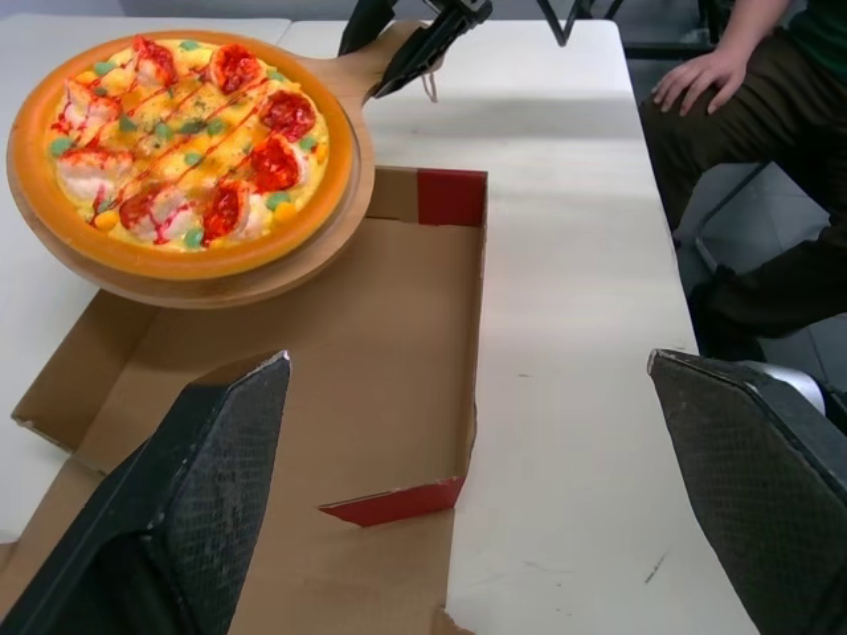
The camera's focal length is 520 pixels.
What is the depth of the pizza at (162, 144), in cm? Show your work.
Actual size ≈ 13.6 cm
Edges: (45, 136), (329, 156)
Size in the image = √((329 − 45)² + (156 − 136)²) = 285 px
Distance from the camera = focal length × actual size / size in the image = 520 × 13.6 / 285 = 24.8 cm
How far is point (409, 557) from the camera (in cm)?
23.8
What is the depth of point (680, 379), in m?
0.09
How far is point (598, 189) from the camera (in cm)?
40.3
